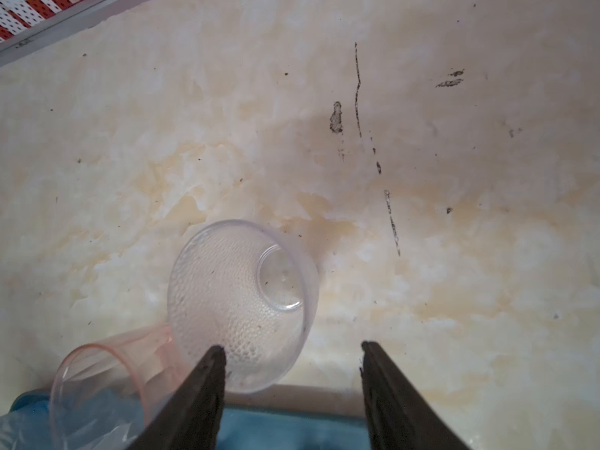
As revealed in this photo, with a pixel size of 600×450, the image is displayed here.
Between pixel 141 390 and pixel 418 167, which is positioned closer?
pixel 141 390

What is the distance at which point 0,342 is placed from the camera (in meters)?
0.274

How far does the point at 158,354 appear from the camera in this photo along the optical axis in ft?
0.509

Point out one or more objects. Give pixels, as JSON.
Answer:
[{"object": "frosted glass", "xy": [242, 302]}, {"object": "pink glass", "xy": [108, 376]}]

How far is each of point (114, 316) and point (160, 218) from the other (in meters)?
0.099

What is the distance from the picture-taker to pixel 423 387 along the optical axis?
171mm

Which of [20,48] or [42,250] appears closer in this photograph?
[42,250]

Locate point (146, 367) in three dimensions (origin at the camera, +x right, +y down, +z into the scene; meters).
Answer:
(-0.088, 0.076, 0.143)

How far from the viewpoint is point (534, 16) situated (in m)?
0.164

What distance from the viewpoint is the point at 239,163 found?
21.0cm

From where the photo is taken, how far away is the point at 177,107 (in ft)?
0.748

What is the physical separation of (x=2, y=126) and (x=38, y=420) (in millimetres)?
306

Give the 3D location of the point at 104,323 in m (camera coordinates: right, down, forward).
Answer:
(-0.189, 0.088, 0.239)

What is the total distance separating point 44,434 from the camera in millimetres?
228

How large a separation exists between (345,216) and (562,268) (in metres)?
0.128

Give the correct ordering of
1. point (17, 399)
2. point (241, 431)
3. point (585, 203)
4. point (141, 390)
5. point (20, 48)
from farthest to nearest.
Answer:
1. point (20, 48)
2. point (17, 399)
3. point (241, 431)
4. point (585, 203)
5. point (141, 390)

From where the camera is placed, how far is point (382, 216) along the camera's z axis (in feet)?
0.594

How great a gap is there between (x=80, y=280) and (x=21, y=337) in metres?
0.102
